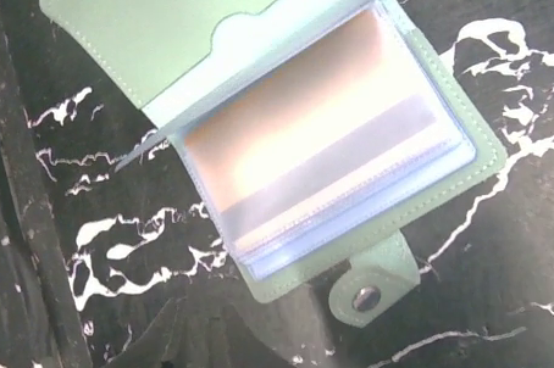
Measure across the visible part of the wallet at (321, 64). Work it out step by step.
True span ≈ 10.3 cm
Edges: (183, 163), (401, 8)
Span in the image = √((401 - 183)² + (163 - 8)²) = 267 px
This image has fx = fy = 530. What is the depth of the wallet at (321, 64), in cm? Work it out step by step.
Depth = focal length × true span / span in the image = 530 × 10.3 / 267 = 20.4 cm
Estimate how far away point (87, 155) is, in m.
0.26
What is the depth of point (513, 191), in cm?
17.5
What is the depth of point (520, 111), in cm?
17.3
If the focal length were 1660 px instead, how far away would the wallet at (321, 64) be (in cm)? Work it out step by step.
Depth = focal length × true span / span in the image = 1660 × 10.3 / 267 = 64.0 cm
